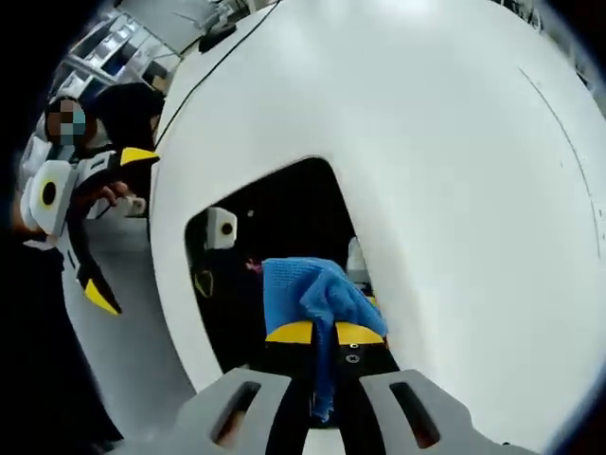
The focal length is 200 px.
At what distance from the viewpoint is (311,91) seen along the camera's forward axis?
16.5cm

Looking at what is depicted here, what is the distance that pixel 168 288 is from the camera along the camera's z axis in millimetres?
198

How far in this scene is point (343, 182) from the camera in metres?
0.15

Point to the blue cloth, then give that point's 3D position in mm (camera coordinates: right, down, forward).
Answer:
(312, 293), at (-2, 35, 112)

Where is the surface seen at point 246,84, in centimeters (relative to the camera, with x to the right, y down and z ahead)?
(-8.9, -18.9, 19.4)

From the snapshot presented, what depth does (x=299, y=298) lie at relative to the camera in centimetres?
11.6

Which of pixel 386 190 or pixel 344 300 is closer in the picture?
pixel 344 300

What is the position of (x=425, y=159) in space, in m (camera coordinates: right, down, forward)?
(0.085, -0.057, 0.132)

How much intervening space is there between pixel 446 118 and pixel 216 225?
0.766ft

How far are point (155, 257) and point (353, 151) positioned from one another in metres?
0.28

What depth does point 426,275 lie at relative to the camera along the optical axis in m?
0.12

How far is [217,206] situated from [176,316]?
15.3 centimetres

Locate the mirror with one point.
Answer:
(284, 217)

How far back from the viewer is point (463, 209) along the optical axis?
0.12 meters

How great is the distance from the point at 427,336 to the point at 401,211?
0.319 ft

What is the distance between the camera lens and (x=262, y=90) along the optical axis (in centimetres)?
18.4

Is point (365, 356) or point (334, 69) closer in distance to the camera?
point (365, 356)

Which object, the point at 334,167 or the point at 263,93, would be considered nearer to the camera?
the point at 334,167

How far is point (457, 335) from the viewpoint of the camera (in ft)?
0.36
